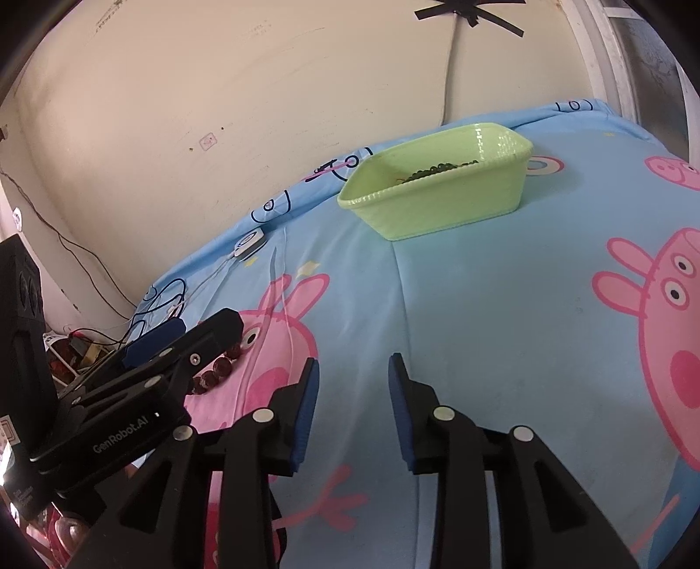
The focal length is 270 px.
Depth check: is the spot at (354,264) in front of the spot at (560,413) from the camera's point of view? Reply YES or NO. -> NO
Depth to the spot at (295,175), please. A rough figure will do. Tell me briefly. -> Depth: 432 mm.
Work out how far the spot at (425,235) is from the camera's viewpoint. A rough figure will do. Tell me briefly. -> Close to 221 mm.
